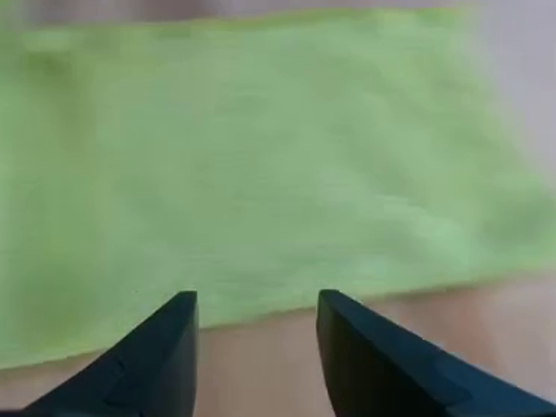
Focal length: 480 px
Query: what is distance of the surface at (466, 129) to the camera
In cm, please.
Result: 24.2 centimeters
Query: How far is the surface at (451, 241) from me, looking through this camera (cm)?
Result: 21.3 centimeters
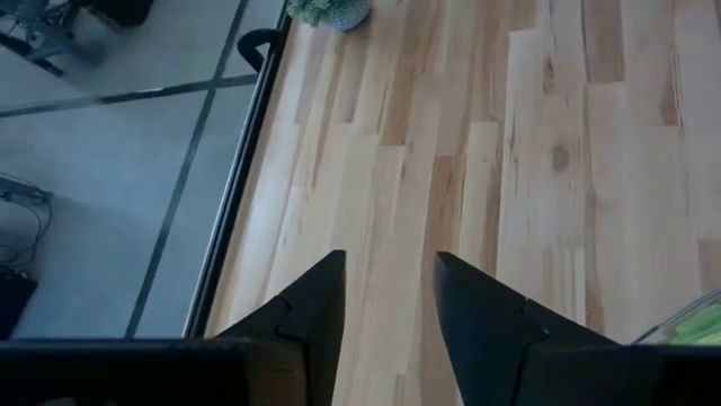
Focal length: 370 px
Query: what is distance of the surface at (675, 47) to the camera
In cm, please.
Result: 41.8 centimeters
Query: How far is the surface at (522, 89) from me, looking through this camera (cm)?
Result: 47.4 centimeters
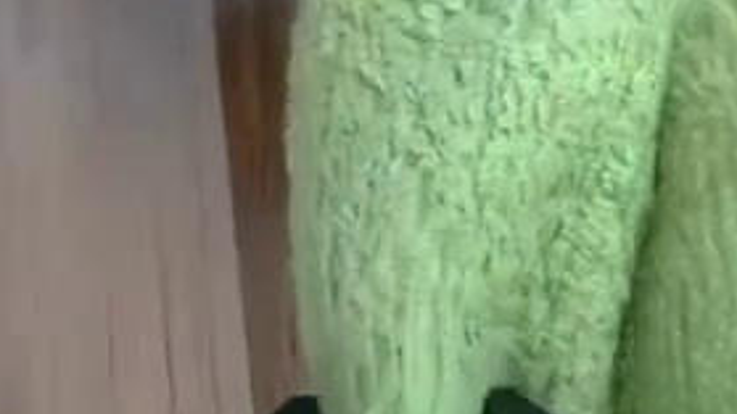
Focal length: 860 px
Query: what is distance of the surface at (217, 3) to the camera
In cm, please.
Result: 15.9 centimeters
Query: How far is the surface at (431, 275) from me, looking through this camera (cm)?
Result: 9.3 centimeters
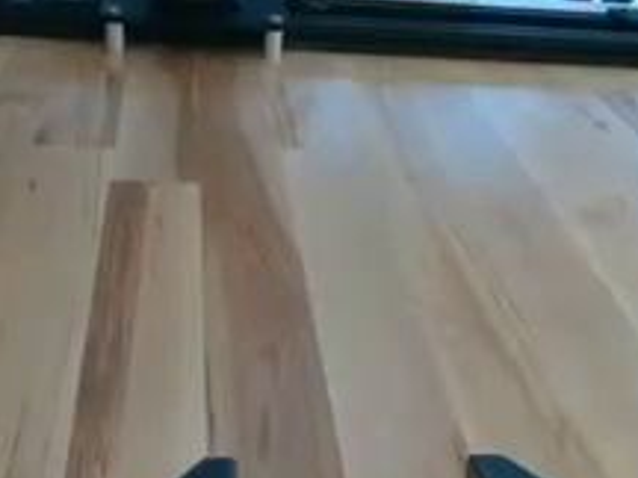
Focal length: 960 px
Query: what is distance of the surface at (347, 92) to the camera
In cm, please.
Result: 62.2 centimeters
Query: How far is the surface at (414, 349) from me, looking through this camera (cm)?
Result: 36.9 centimeters
